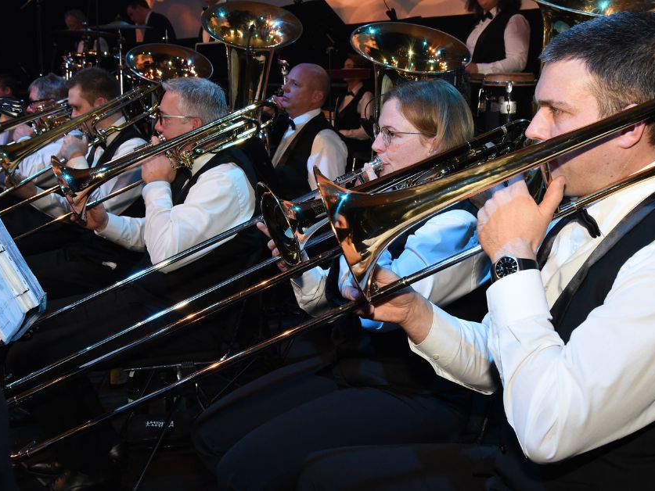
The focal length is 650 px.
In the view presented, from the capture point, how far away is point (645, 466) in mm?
1301

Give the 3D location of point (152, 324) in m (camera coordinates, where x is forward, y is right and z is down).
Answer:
(2.90, -0.77, 0.35)

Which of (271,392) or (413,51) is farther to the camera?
(413,51)

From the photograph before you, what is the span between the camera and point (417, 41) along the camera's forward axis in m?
3.94

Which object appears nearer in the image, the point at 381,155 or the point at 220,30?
the point at 381,155

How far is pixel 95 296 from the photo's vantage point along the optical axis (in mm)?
2450

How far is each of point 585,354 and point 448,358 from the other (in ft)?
1.69

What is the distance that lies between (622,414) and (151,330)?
2183 millimetres

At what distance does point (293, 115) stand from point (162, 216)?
2.42 m

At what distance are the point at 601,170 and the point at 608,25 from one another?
1.09 feet

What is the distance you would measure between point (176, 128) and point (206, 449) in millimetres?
1796

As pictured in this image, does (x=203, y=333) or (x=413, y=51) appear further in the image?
(x=413, y=51)

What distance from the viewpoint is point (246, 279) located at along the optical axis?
9.35ft

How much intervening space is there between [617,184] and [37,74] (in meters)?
11.9

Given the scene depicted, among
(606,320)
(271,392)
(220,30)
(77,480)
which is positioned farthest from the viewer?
(220,30)

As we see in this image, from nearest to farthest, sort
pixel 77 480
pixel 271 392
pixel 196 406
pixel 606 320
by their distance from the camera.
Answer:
pixel 606 320, pixel 271 392, pixel 77 480, pixel 196 406

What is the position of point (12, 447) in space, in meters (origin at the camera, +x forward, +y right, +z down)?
(3.08, -1.45, 0.94)

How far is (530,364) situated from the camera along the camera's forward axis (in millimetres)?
1248

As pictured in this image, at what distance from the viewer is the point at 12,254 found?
73.9 inches

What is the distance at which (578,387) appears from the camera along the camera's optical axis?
3.89 ft

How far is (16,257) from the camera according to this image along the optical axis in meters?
1.89

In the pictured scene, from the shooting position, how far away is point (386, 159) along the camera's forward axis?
2448 millimetres

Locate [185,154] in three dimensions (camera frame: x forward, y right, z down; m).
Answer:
(3.20, -0.69, -0.44)
